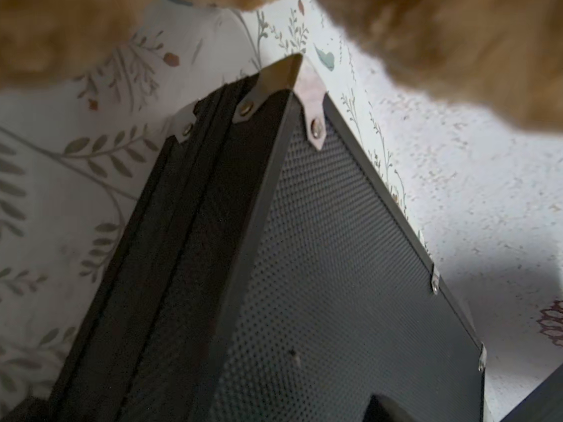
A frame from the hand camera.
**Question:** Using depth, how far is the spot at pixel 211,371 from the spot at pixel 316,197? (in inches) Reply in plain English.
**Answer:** Close to 2.7 in.

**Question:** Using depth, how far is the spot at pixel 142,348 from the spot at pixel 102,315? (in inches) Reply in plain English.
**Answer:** Close to 0.9 in.

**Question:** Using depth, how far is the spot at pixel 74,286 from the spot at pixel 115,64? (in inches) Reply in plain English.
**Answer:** Close to 2.9 in.

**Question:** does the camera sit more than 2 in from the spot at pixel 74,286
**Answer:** yes

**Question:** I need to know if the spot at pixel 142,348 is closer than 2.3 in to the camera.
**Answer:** no

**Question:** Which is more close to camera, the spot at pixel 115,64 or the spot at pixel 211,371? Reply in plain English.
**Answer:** The spot at pixel 211,371 is nearer the lens.

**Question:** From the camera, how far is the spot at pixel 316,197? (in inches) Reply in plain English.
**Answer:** Its depth is about 4.8 in.

